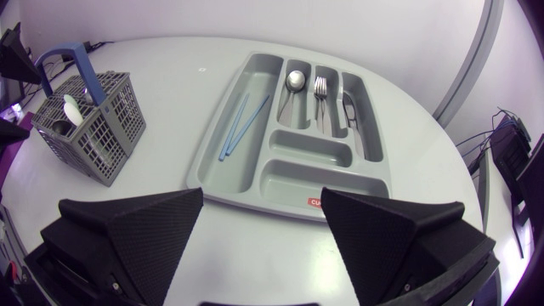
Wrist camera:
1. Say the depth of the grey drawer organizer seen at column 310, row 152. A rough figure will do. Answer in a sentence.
The range from the camera to the grey drawer organizer seen at column 310, row 152 is 30 centimeters.
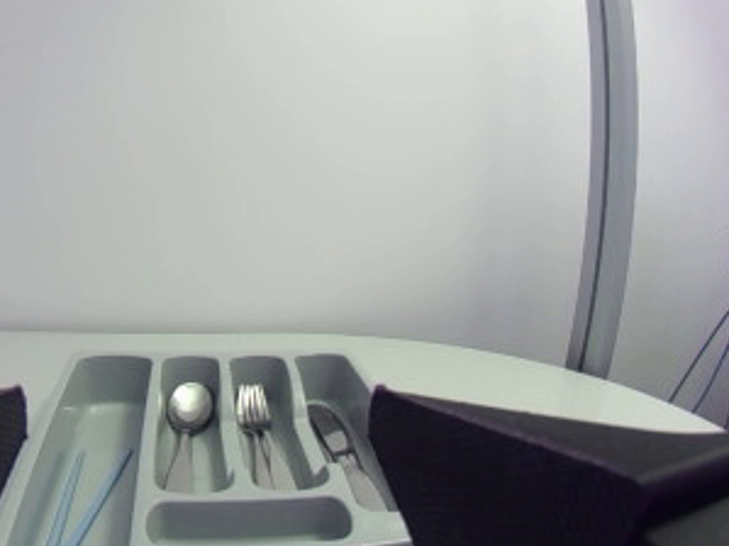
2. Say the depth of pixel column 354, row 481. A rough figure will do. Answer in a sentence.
The range from the camera to pixel column 354, row 481 is 42 centimeters.
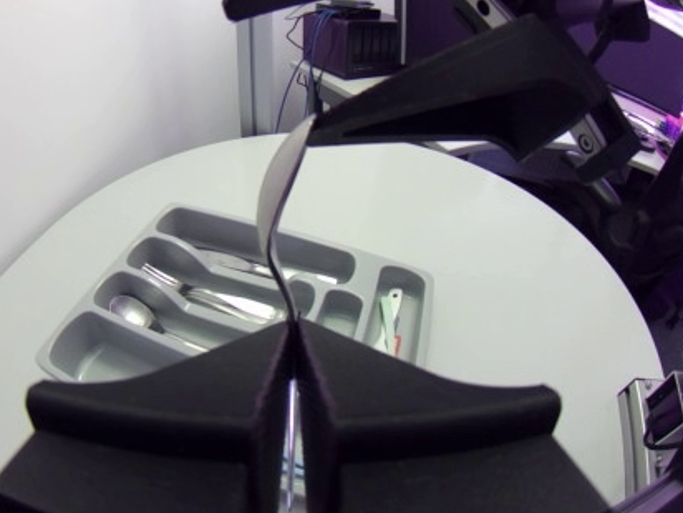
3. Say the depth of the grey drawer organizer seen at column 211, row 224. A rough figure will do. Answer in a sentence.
The range from the camera to the grey drawer organizer seen at column 211, row 224 is 47 centimeters.
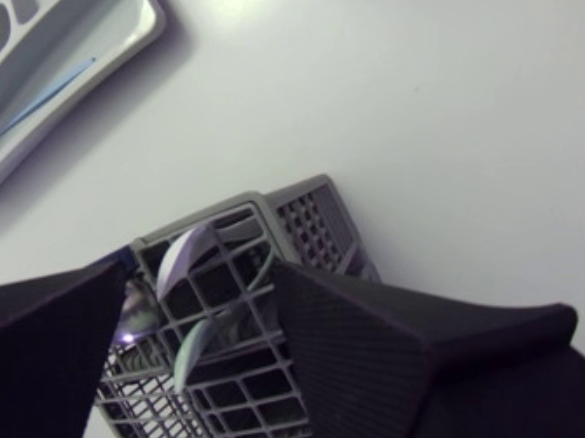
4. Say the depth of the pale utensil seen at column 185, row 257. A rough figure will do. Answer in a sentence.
The range from the camera to the pale utensil seen at column 185, row 257 is 13 centimeters.
